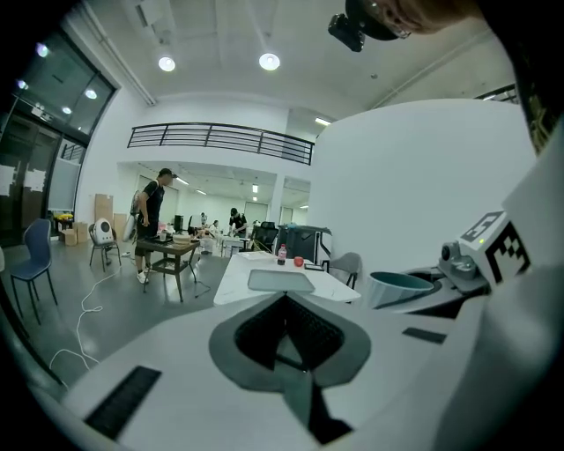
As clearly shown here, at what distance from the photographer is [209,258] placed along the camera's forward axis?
303.3 centimetres

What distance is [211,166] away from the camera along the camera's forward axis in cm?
320.0

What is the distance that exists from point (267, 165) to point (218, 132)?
1.798m

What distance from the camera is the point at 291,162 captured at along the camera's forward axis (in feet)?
11.142

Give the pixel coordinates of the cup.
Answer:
[398, 286]

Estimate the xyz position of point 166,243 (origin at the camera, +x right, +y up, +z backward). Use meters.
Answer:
(-1.348, -0.202, -1.242)

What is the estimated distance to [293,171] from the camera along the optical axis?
3.404 meters

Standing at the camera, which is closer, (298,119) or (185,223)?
(298,119)

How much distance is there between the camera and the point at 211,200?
6126 mm

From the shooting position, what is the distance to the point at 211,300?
4.708 ft

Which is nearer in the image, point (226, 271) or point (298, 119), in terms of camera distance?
point (226, 271)

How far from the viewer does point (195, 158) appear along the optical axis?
2.923 metres

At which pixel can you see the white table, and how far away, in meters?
[231, 280], 0.628 meters

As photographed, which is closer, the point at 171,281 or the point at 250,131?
the point at 171,281

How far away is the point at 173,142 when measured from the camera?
2.872 meters

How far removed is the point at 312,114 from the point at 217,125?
3.044m

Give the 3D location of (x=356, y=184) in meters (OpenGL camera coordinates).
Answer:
(1.113, 0.630, -1.810)

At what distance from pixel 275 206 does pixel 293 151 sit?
175.1cm

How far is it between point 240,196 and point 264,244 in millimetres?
4358
